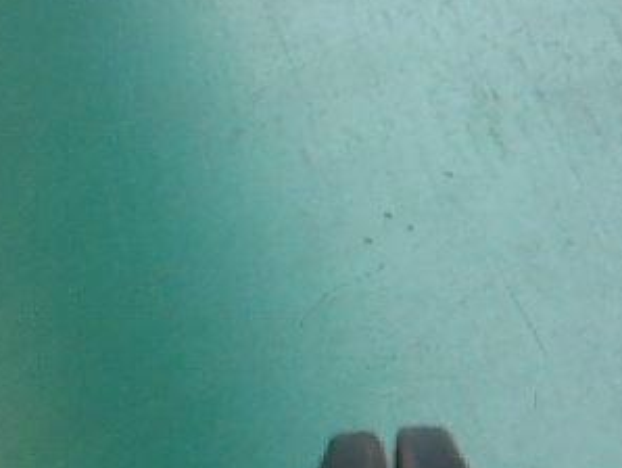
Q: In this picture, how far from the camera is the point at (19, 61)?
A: Somewhere near 465 mm.
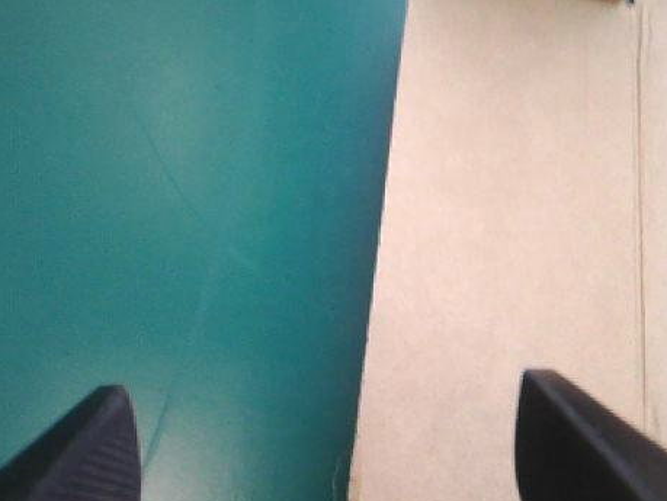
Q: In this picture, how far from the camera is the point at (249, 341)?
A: Somewhere near 288 mm.
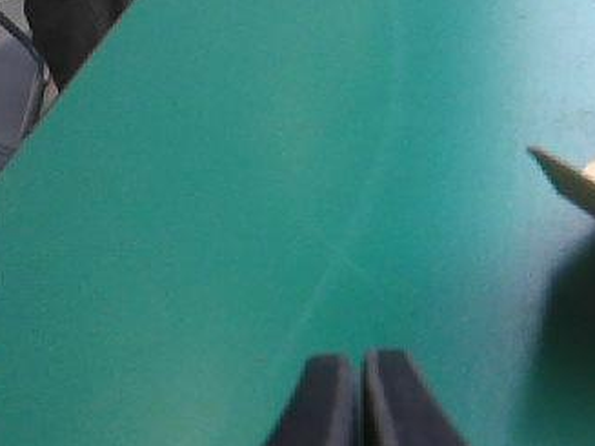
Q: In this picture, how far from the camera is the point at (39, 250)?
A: Somewhere near 417 mm.
